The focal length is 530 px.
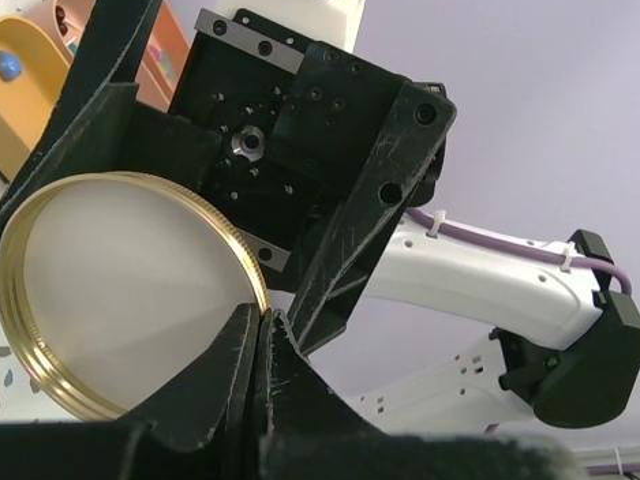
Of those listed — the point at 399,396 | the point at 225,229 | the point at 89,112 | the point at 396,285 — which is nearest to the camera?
the point at 225,229

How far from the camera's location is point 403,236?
34.7 centimetres

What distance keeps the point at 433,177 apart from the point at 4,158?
1.010 feet

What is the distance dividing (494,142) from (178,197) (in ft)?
2.212

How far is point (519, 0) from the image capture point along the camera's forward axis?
68.1 cm

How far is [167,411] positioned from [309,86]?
0.152 m

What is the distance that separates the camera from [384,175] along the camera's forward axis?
187 millimetres

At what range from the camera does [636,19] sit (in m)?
0.660

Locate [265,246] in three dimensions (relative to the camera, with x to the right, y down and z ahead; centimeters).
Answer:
(-2.3, 0.2, 22.6)

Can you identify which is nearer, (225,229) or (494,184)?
(225,229)

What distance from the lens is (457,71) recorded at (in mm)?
718

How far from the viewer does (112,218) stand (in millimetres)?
134

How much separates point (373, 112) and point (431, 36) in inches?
22.52

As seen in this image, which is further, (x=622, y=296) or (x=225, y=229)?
(x=622, y=296)

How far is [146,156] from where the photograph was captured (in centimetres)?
21.2

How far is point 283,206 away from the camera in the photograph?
0.734ft

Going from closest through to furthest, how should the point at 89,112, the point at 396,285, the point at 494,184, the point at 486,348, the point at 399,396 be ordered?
the point at 89,112, the point at 396,285, the point at 486,348, the point at 399,396, the point at 494,184

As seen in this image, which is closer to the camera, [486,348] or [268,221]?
[268,221]

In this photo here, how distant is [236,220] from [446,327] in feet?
2.163

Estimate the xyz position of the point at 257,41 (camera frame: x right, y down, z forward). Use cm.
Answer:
(-2.5, -7.8, 20.6)

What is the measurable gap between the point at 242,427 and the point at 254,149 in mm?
160

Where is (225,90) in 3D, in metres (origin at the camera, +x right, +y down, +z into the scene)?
(-0.039, -0.062, 0.217)

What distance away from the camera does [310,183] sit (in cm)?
22.0
